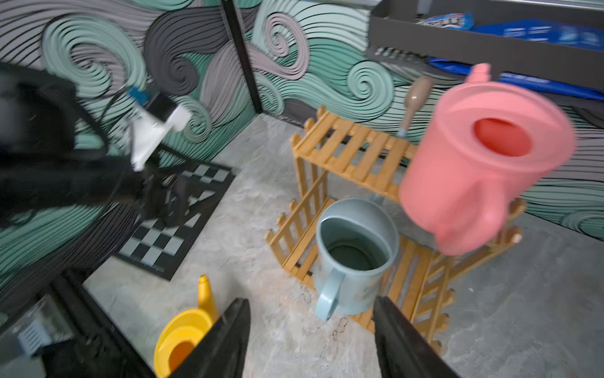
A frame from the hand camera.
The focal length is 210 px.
Question: Say whether the rack located at <353, 147> is left of the gripper. Yes or no?
Answer: No.

Question: Would the hand remain short of the pink can located at <457, 183> following a 7cm forward move along its axis? Yes or no?
Answer: Yes.

Question: To line the hand up with the pink can located at <457, 183>, how far left or right, and how far up or down? Use centimetres. A rough figure will do.
Answer: 12cm right, 1cm up.

Question: How far is it, along the gripper's heading, from the fingertips to the rack located at <353, 147>? Use centimetres. A rough figure will do.
Answer: ~25cm.

